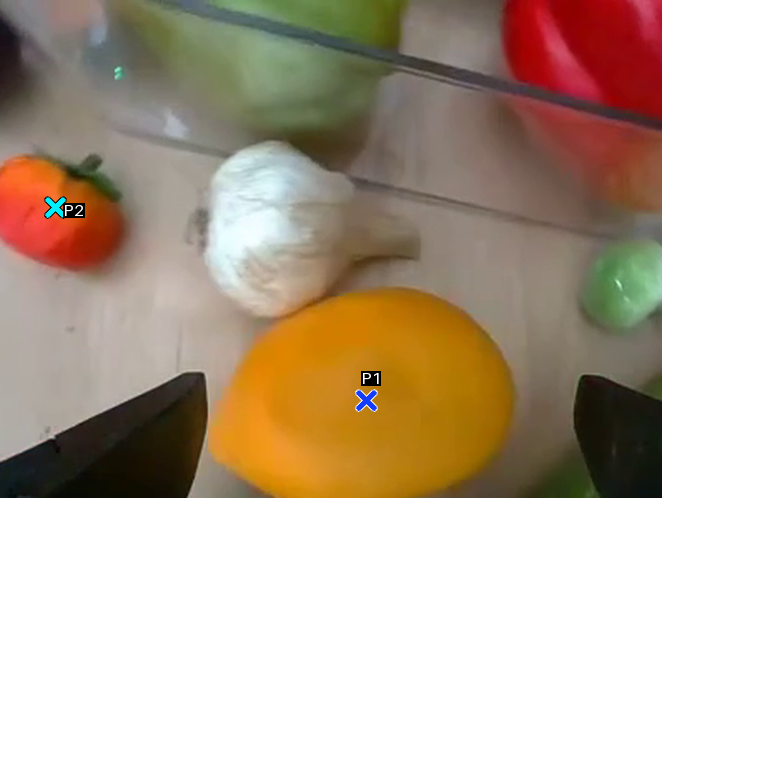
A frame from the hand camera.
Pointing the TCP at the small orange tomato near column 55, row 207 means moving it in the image up.
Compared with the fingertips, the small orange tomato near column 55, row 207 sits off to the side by 8.5 cm left.
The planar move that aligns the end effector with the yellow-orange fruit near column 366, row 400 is 0.6 cm left and 0.4 cm down.
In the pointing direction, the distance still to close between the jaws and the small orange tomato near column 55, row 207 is 4.2 cm.
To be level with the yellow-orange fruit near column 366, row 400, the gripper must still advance 0.7 cm.
